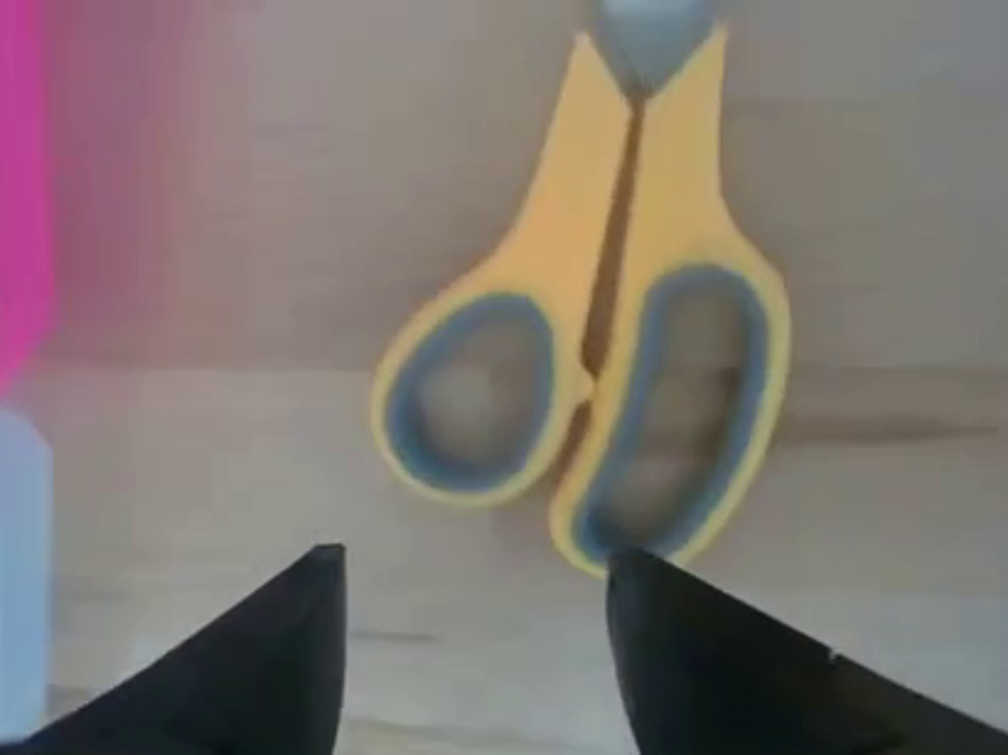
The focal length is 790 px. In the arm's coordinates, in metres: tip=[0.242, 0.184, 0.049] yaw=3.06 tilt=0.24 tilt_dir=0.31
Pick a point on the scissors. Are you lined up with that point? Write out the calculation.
Scissors: pixel (608, 370)
Where the gripper would land: (521, 414)
Offset right in the picture ≈ 0.016 m
Offset up in the picture ≈ 0.011 m
Picture right, in the arm's axes = (cos(yaw), sin(yaw)) = (cos(3.06), sin(3.06)) = (-0.997, 0.082)
Picture up, in the arm's axes = (-sin(yaw), cos(yaw)) = (-0.082, -0.997)
Move = offset right × picture right + offset up × picture up = 0.016 × (-0.997, 0.082) + 0.011 × (-0.082, -0.997) = (-0.017, -0.010) m
New position = tip + move = (0.242, 0.184) + (-0.017, -0.010) = (0.225, 0.174) m
Distance to move = √((-0.017)² + (-0.010)²) = 0.01972 m
Lined up (within 0.02 m)? 0.01972 < 0.02, so yes
